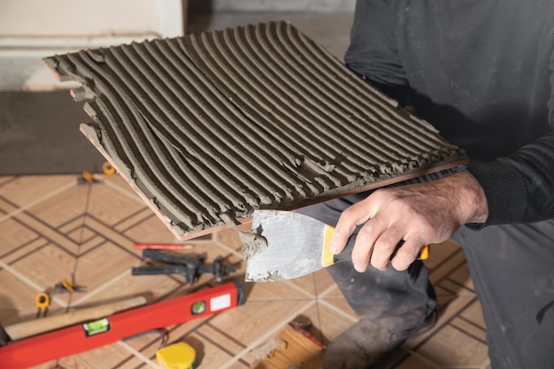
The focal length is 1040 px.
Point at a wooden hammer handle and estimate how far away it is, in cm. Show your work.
Position in the image: (69, 318)
Edge pixels: (7, 334), (145, 300)
Size in the image = √((145 - 7)² + (334 - 300)²) = 142 px
True size ≈ 22.0 cm
Depth = focal length × true size / size in the image = 1040 × 22.0 / 142 = 161.1 cm
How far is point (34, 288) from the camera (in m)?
1.728
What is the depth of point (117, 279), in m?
1.759
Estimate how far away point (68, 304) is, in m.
1.700
